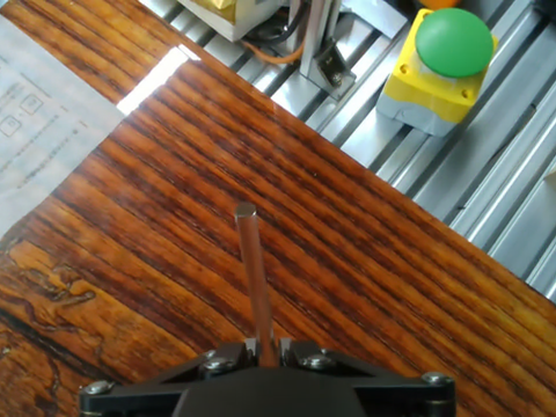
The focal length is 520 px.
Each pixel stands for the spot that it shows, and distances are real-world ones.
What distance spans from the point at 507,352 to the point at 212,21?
1.235ft

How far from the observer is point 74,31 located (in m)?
0.48

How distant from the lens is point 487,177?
0.47 meters

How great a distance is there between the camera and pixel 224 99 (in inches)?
18.64

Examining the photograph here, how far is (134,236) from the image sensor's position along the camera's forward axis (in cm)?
43.9

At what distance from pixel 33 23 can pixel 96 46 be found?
2.47 inches

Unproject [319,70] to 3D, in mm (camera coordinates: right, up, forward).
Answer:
(37, 123, 465)

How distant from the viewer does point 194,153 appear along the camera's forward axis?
1.506ft

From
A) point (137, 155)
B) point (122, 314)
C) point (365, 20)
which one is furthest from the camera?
point (365, 20)

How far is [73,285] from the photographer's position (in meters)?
0.43

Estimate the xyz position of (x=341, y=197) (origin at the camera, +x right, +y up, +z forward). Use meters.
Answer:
(0.055, 0.010, 0.457)

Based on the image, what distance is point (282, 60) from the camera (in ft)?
1.56

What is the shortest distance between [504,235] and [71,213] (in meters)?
0.37

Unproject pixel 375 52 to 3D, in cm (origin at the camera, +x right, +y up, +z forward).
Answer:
(9.3, 14.8, 49.6)

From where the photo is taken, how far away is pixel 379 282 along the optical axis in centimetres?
44.1

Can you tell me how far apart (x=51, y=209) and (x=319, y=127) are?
241 mm

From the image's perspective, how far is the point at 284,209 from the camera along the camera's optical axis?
1.483 feet

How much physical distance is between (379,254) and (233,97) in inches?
7.51

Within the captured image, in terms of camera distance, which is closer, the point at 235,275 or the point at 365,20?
the point at 235,275

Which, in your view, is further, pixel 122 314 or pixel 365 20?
pixel 365 20

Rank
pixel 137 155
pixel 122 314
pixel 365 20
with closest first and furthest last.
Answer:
1. pixel 122 314
2. pixel 137 155
3. pixel 365 20

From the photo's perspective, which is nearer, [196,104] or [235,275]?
[235,275]

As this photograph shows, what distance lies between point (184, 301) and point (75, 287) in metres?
0.09
